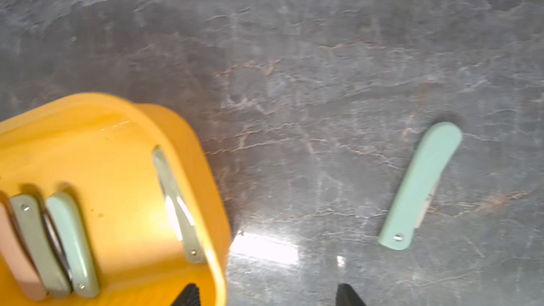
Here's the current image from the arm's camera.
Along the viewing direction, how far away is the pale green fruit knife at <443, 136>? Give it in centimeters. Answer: 18 cm.
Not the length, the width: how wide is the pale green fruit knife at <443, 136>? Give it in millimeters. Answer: 24 mm.
